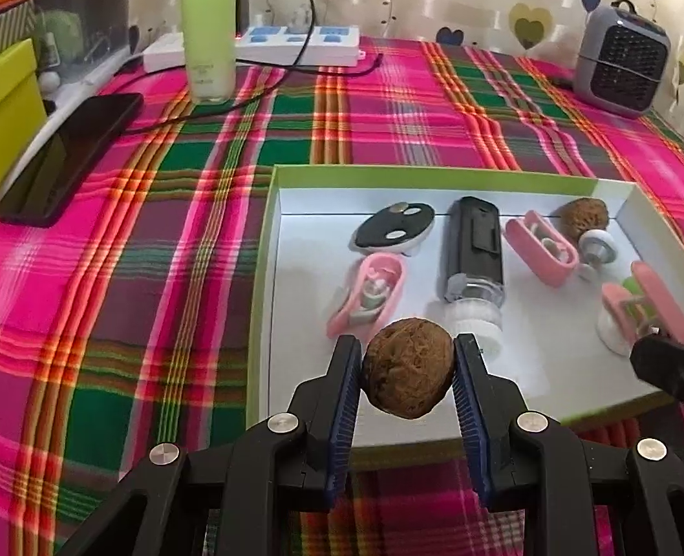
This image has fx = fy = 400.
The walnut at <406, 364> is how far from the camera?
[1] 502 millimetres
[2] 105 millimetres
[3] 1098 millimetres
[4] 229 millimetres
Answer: [2]
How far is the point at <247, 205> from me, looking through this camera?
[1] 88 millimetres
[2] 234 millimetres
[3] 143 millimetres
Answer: [2]
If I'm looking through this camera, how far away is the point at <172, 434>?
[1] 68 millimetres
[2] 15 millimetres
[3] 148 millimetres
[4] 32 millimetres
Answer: [3]
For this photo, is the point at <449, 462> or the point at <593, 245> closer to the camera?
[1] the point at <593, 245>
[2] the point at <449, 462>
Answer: [2]
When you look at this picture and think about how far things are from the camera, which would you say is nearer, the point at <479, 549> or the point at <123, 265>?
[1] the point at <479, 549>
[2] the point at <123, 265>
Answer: [1]
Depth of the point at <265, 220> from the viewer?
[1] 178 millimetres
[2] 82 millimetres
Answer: [1]
